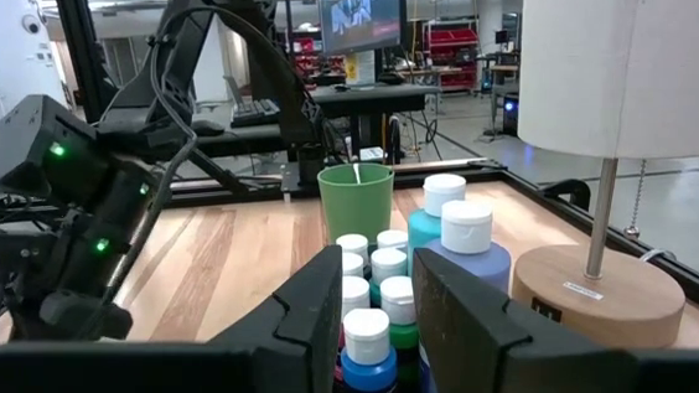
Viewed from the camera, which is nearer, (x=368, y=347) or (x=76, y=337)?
(x=368, y=347)

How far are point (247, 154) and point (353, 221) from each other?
0.731 meters

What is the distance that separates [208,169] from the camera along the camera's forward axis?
29.22 inches

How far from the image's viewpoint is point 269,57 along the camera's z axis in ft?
1.941

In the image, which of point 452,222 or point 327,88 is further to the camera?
point 327,88

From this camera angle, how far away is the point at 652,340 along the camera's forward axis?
0.330 metres

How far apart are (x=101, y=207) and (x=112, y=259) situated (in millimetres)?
44

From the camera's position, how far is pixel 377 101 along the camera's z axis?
1305 mm

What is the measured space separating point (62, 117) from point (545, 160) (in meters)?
3.540

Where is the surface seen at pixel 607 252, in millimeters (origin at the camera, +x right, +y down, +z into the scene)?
(280, 60, 436)

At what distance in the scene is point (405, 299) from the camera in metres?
0.256

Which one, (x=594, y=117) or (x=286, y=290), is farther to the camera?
(x=594, y=117)

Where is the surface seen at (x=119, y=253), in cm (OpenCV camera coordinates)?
(-18.7, 4.6, 32.1)

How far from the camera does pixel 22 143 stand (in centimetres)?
27.8

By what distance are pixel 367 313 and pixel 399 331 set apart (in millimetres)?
38

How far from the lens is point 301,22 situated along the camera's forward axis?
4.700 metres

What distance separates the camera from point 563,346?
5.8cm
